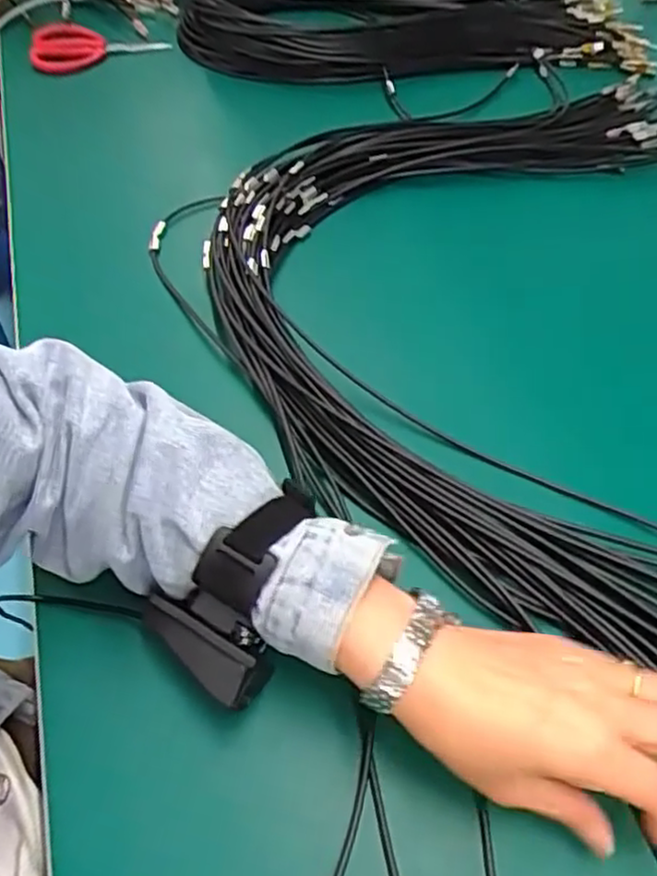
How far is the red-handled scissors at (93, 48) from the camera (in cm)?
75.0
